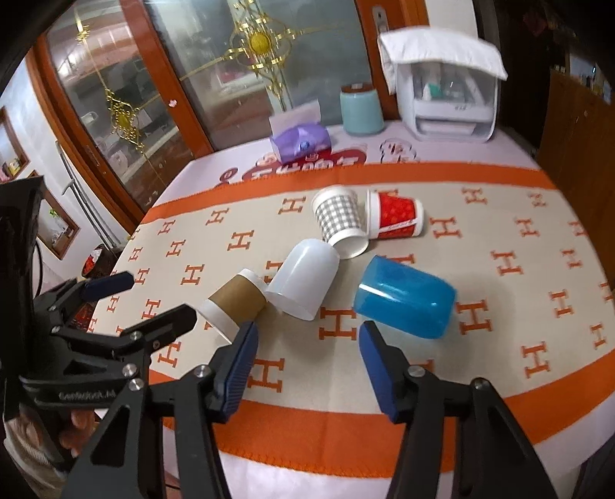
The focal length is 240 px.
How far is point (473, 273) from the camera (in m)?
0.263
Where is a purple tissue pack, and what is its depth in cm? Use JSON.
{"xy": [300, 141], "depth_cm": 51.1}
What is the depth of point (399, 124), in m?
0.562
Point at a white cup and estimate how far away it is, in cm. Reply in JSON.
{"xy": [298, 290], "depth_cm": 25.6}
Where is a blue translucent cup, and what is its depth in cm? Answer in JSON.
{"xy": [411, 300], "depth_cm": 21.7}
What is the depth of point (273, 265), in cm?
35.7
